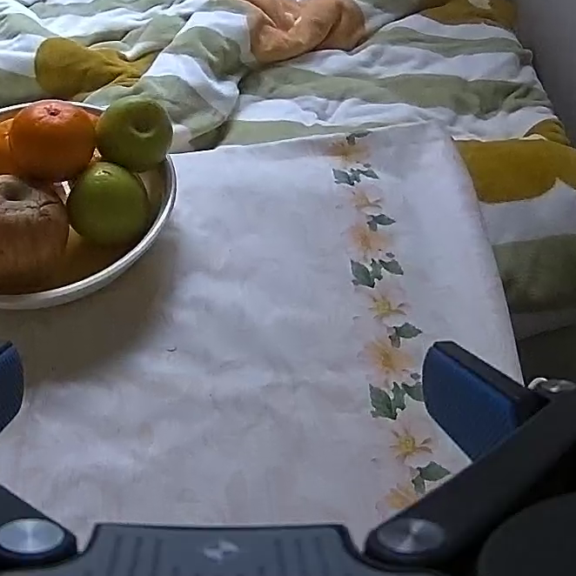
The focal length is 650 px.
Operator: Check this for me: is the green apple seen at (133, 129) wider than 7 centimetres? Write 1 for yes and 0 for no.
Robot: 0
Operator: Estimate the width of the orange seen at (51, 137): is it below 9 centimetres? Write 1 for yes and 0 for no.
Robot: 1
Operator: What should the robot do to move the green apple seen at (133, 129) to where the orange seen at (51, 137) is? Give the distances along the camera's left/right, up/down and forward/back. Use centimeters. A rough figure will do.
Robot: 5 centimetres to the left, 1 centimetre down and 3 centimetres back.
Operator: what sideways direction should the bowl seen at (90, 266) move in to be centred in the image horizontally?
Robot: Right.
